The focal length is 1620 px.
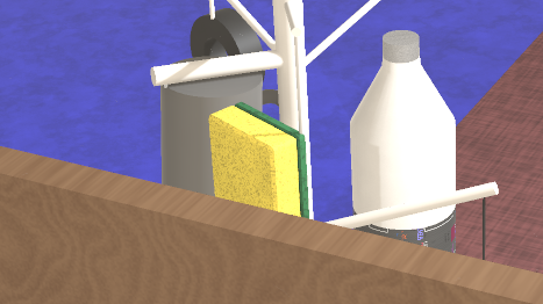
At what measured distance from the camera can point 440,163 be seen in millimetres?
1332

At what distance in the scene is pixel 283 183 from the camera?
957 millimetres

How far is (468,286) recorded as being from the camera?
1.979 ft

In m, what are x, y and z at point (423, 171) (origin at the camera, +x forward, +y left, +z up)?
(1.327, -0.124, -0.016)

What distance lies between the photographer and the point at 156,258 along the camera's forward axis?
67.5 centimetres

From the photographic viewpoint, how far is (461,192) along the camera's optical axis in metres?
1.117

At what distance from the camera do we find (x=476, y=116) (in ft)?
6.070

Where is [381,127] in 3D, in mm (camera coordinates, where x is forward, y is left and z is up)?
(1319, -90, 20)

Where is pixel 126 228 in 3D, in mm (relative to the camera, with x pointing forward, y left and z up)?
(676, 60, -32)

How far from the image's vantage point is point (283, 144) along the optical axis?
94.7 centimetres

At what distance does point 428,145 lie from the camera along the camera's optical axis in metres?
1.317

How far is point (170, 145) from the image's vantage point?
3.599ft
